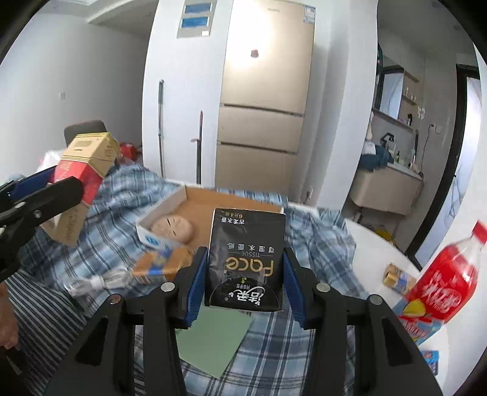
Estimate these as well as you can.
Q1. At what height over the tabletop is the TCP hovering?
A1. About 143 millimetres

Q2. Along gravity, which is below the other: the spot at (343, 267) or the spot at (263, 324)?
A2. The spot at (263, 324)

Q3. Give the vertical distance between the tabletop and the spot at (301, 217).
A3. About 28 millimetres

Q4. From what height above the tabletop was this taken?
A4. About 238 millimetres

